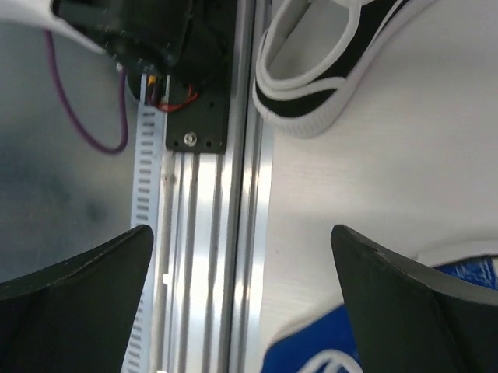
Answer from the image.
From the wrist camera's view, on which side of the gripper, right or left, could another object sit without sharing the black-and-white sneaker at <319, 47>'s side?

left

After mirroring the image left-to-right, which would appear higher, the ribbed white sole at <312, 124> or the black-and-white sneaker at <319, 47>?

the black-and-white sneaker

